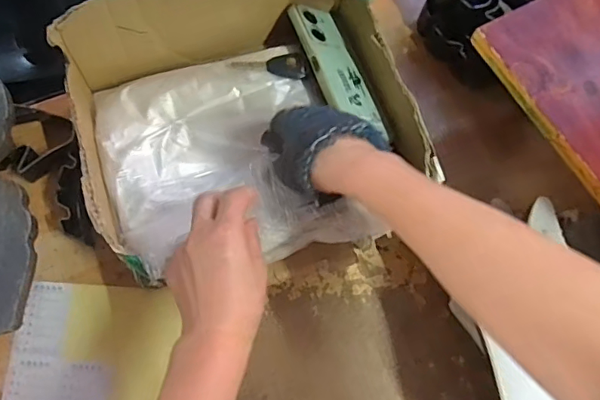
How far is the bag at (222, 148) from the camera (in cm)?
48.3
